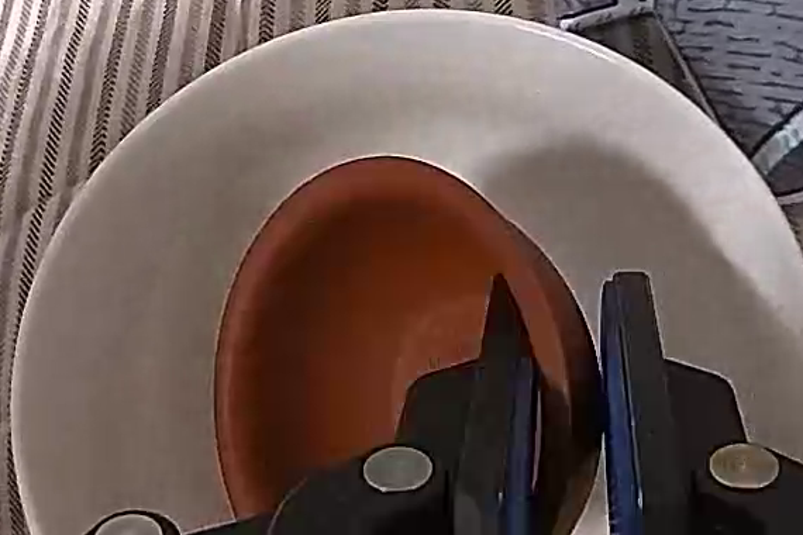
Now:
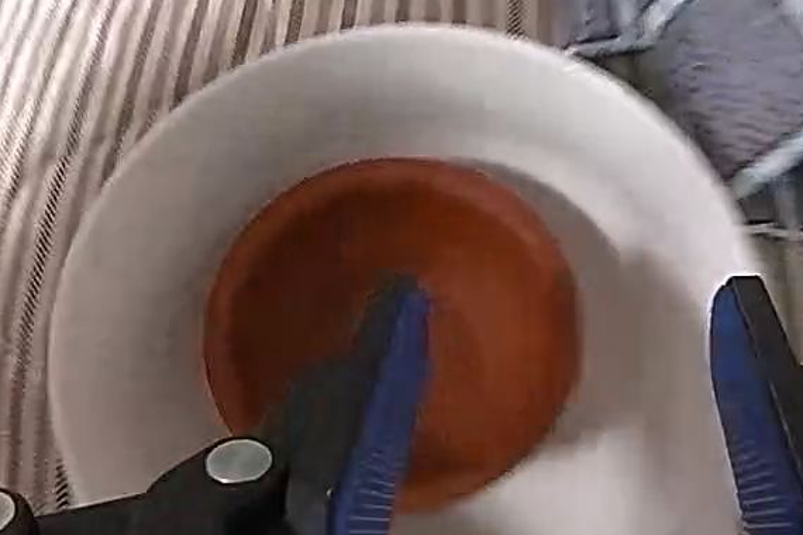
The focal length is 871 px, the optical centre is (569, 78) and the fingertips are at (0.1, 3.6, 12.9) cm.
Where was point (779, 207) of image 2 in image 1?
out of view
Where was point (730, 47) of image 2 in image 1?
out of view
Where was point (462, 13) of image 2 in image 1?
out of view
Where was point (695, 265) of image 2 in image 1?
[729, 248]
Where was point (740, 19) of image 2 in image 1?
out of view
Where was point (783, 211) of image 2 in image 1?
out of view
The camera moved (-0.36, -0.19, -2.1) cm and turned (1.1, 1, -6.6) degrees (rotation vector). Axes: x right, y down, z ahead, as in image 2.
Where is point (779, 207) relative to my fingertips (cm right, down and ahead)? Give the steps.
Match in image 1: out of view, so can't triangulate
Estimated depth ≈ 20.1 cm
Right of the camera ≈ 5.0 cm
Down from the camera ≈ 3.1 cm
Offset = (right, down, depth) - fingertips = (5.0, 3.1, 20.1) - (0.1, 3.6, 12.9) = (4.9, -0.5, 7.2) cm
If I closed now, would that point be between the fingertips? no
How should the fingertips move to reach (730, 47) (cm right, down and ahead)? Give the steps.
Match in image 1: out of view, so can't triangulate
Estimated depth ≈ 16.9 cm
Right of the camera = (x - centre x) * depth / focal length = (730 - 569) * 16.9 / 871 = 3.1 cm
Down from the camera = (y - centre y) * depth / focal length = (47 - 78) * 16.9 / 871 = -0.6 cm
Offset = (right, down, depth) - fingertips = (3.1, -0.6, 16.9) - (0.1, 3.6, 12.9) = (3.0, -4.2, 4.0) cm
If I closed now, would that point be between the fingertips? no
